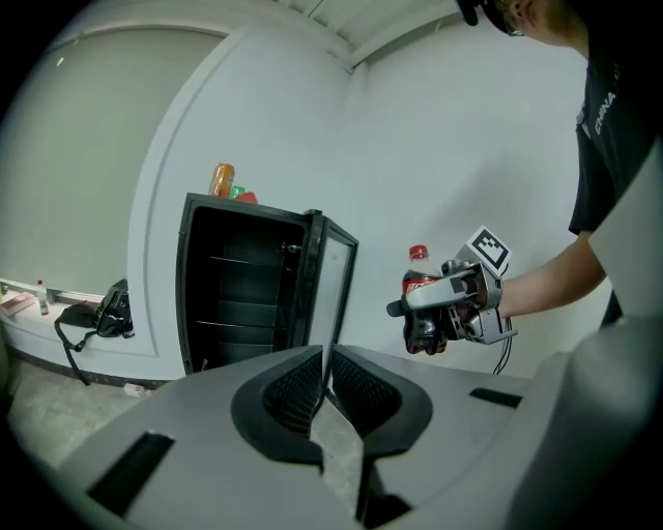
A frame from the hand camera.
Q1. Give the depth of the black fridge located at (243, 291) relative to the camera.
(1) 31.4 cm
(2) 68.9 cm
A1. (2)

Q2. Please report the distance between the lens and the spot at (309, 124).
(1) 46.9 cm
(2) 76.8 cm
(3) 125.8 cm
A2. (2)

Q3. The spot at (309, 124) to the black fridge located at (243, 291), how far?
(1) 21.8 cm
(2) 47.7 cm
(3) 104.1 cm
(4) 227.5 cm
A3. (3)

